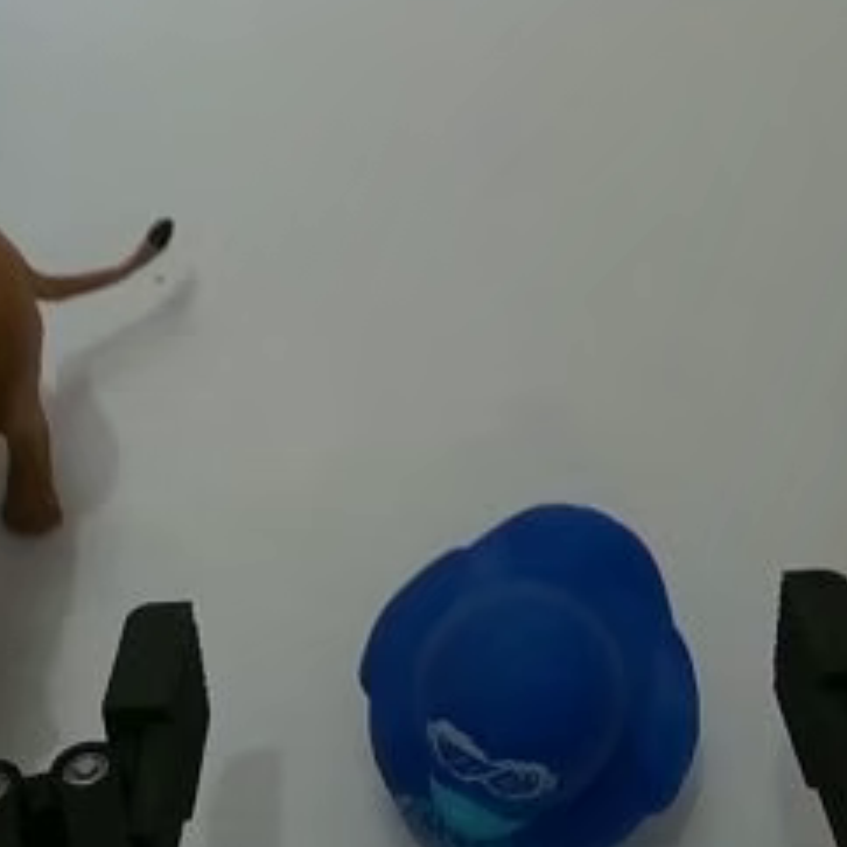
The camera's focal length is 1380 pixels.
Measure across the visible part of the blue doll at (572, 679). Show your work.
True span ≈ 4.5 cm
Edge pixels: (375, 755), (683, 638)
Span in the image = √((683 - 375)² + (755 - 638)²) = 329 px
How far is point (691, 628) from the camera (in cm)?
21.5
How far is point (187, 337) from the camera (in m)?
0.245
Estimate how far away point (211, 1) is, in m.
0.305
